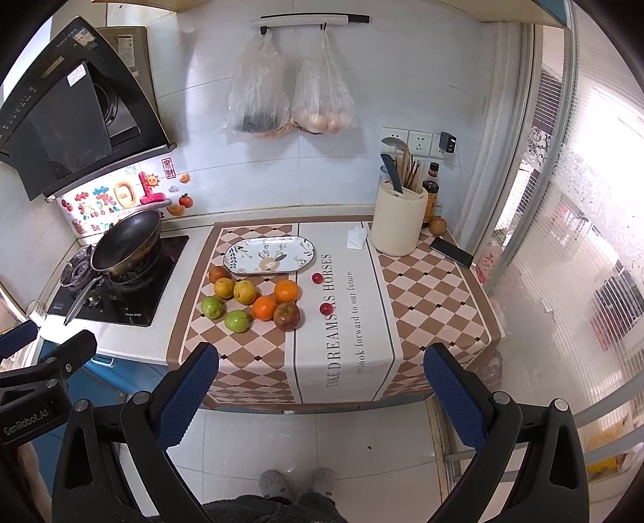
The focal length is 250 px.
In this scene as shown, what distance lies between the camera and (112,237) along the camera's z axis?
67.6 centimetres

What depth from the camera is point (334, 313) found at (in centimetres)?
61.2

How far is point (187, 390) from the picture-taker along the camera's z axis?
0.254 feet

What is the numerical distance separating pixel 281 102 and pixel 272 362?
65.4cm

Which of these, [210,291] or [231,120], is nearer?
[231,120]

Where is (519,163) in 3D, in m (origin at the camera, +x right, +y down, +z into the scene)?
(0.632, -0.351, 0.542)

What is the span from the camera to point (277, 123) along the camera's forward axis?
58.5cm

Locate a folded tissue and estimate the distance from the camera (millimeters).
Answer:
[356, 237], 791 millimeters

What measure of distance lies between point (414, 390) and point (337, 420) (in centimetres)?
58.8

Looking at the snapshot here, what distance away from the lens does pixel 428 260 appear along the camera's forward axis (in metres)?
0.74

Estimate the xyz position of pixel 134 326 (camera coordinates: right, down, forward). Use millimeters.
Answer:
(-546, 155, 567)

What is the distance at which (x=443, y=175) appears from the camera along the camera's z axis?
788 millimetres

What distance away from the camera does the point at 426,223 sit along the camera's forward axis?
2.827ft

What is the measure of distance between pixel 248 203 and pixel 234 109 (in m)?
0.40

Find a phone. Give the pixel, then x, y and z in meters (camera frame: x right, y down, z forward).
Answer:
(452, 252), at (0.445, -0.072, 0.758)

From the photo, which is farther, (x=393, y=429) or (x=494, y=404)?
(x=393, y=429)

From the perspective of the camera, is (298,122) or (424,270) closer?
(298,122)

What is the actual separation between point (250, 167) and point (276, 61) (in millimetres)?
372

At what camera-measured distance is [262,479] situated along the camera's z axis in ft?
2.71
